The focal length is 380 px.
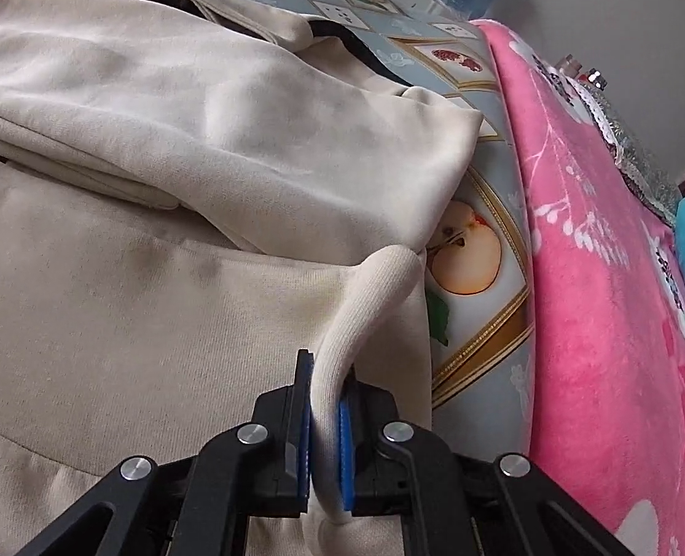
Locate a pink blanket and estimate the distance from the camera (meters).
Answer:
(601, 293), 0.240 meters

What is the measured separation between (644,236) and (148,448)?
2.146ft

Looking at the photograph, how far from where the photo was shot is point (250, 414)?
0.363 feet

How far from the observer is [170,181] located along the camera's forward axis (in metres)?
0.125

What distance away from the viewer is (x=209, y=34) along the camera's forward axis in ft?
0.639

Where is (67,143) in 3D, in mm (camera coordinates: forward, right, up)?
(112, -107, 52)

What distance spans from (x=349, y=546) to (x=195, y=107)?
19.8 cm

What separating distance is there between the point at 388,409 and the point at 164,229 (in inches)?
4.00

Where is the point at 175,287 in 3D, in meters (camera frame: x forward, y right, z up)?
(0.123, -0.058, -0.004)

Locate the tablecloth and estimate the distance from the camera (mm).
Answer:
(477, 264), 202 mm

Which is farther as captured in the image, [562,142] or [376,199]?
[562,142]

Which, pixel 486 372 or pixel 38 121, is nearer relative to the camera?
pixel 38 121

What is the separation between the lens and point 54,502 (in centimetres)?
7.1

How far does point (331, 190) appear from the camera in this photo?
0.170 metres

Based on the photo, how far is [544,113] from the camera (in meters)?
0.396

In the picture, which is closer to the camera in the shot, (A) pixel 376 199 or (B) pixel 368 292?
(B) pixel 368 292

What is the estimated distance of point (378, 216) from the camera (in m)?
0.166

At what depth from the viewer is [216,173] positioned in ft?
0.431

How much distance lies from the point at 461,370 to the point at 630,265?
308mm
